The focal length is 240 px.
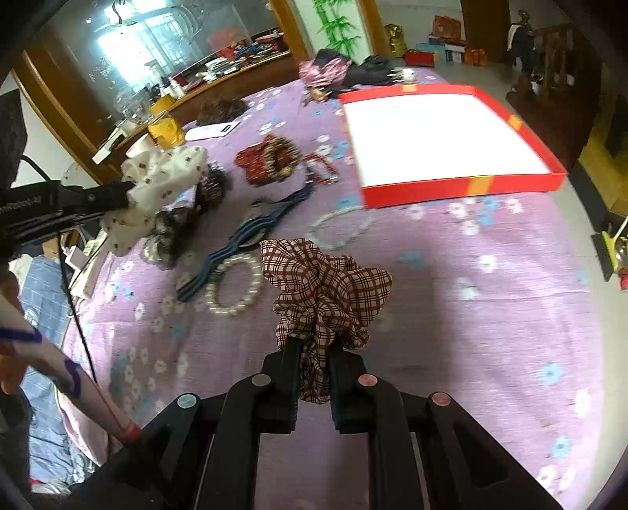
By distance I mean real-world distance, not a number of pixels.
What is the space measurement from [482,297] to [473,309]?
15mm

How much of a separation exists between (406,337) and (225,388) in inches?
6.39

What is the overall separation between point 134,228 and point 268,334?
14.2 centimetres

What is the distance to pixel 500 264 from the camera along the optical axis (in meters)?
0.167

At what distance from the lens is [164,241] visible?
274 mm

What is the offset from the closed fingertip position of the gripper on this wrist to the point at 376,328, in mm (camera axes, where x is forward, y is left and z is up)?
(53, -51, -9)

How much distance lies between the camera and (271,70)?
59.2 centimetres

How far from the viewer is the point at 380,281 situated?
0.365 ft

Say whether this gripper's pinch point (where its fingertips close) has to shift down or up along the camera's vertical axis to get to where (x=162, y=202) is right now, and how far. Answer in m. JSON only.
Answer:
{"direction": "up", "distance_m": 0.080}

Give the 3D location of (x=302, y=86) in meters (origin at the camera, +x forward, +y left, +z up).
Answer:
(0.481, 0.019, 0.465)

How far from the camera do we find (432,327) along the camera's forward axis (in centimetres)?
16.7

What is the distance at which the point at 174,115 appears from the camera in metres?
0.687

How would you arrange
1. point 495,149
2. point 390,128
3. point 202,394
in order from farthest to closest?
point 390,128
point 495,149
point 202,394

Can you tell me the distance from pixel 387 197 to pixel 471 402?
0.646ft

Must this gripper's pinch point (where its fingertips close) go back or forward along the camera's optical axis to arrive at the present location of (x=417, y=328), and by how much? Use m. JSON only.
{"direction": "forward", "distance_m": 0.042}

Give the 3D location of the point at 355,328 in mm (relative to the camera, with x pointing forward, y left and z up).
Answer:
(106, -20, -26)

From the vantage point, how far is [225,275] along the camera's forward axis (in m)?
0.254

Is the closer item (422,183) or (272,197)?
(422,183)

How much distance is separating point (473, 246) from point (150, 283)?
397 millimetres

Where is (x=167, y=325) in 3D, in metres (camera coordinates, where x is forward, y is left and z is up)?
(0.247, 0.170, -0.066)

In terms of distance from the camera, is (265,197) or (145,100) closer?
(265,197)

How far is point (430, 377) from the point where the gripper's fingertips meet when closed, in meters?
0.100

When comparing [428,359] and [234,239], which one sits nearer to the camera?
[428,359]

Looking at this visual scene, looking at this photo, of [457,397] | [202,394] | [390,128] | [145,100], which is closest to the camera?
[457,397]

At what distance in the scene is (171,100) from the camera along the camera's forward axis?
657 millimetres

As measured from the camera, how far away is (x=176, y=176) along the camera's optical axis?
13.0 centimetres
